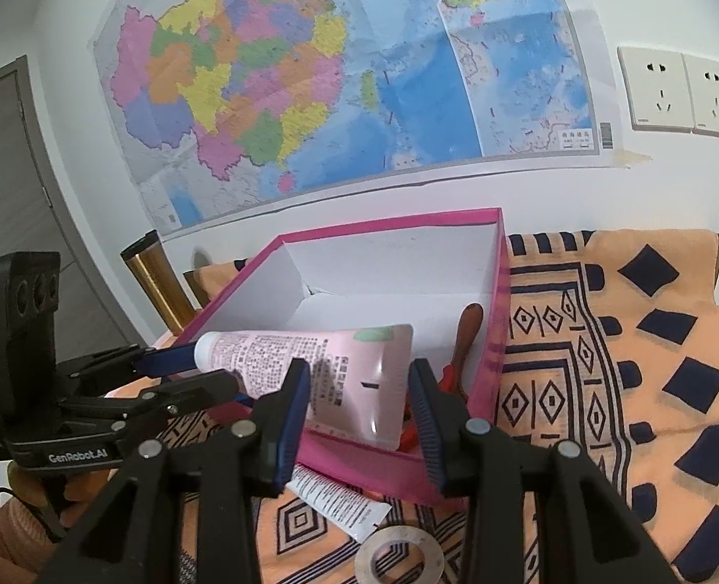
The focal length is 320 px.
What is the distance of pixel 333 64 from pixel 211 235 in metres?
0.43

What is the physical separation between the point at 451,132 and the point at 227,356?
29.9cm

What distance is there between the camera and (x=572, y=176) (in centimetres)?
26.0

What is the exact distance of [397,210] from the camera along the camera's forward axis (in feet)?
1.27

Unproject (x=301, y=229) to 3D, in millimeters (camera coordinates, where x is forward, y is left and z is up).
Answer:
(478, 90, 97)

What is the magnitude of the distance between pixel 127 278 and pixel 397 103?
50.28 inches

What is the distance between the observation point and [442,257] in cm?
33.3

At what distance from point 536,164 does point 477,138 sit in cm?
6.9

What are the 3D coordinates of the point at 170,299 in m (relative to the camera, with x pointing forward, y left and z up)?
(0.513, 0.350, -0.015)

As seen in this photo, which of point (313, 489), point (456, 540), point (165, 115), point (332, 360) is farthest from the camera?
point (165, 115)

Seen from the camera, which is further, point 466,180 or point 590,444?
point 466,180

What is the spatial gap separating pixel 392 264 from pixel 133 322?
1.42 metres

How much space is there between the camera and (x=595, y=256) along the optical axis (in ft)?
0.86

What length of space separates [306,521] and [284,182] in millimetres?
419

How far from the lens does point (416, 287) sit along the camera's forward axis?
0.38 m

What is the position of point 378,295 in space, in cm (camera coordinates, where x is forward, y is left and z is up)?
(41.1, -2.5, -0.4)

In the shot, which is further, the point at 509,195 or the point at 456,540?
the point at 509,195

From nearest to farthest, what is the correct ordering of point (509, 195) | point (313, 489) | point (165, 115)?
1. point (313, 489)
2. point (509, 195)
3. point (165, 115)

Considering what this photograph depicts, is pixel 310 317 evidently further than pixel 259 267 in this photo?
Yes

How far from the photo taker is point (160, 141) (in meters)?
0.50

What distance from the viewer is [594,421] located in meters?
0.18

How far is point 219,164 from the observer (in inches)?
18.43

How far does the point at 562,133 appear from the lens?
0.790ft
